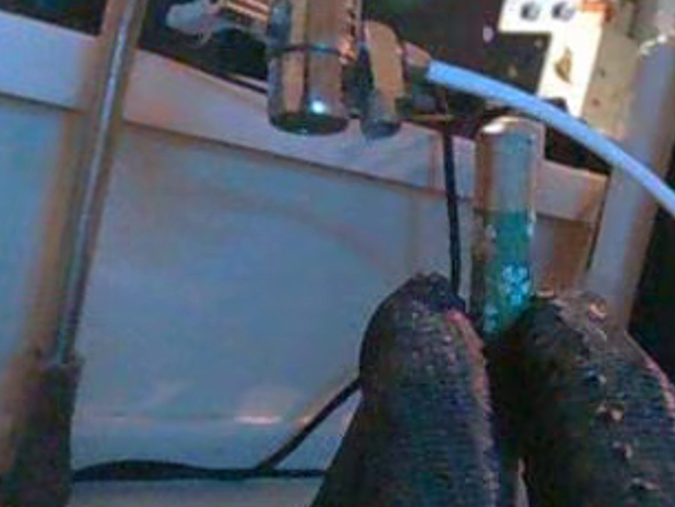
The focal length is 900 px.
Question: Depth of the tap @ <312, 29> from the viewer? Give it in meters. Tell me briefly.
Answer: 0.251 metres.

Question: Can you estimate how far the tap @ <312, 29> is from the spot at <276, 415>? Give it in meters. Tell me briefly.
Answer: Approximately 0.336 metres.

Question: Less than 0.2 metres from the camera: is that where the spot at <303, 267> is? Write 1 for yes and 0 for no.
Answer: 0

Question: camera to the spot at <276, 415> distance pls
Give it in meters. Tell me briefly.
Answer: The depth is 0.545 metres.

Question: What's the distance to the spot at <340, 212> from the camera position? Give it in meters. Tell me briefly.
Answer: Close to 0.521 metres.

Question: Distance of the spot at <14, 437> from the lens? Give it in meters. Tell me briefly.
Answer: It's roughly 0.389 metres from the lens.

